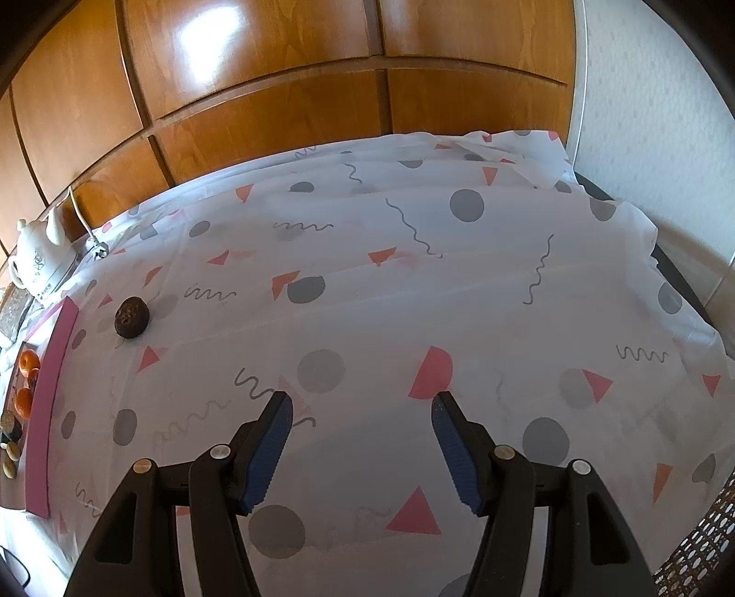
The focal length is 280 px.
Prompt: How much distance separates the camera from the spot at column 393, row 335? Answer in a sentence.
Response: I'd estimate 7.1in.

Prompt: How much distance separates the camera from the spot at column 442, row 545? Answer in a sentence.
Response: I'd estimate 3.9in.

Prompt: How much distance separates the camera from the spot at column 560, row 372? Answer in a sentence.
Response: I'd estimate 5.8in.

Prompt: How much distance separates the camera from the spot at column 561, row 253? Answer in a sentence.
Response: I'd estimate 7.9in.

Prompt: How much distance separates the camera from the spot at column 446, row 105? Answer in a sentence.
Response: I'd estimate 13.5in.

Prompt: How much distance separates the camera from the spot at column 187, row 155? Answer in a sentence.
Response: I'd estimate 13.8in.

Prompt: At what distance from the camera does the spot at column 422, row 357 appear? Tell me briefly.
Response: Estimated at 6.6in.

